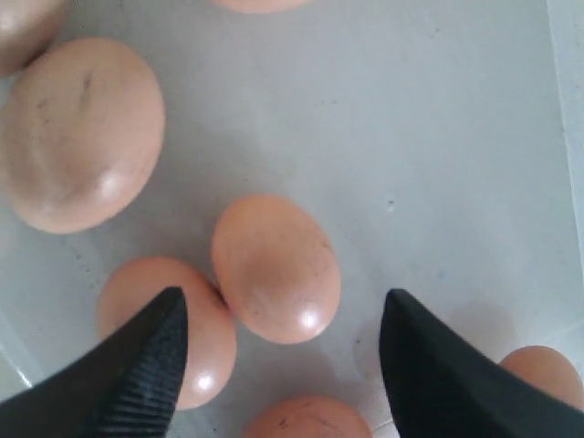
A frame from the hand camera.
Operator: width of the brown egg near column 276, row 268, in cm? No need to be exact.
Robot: My estimate is 4 centimeters.
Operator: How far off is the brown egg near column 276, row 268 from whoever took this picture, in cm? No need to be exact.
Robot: 14 centimeters or so.
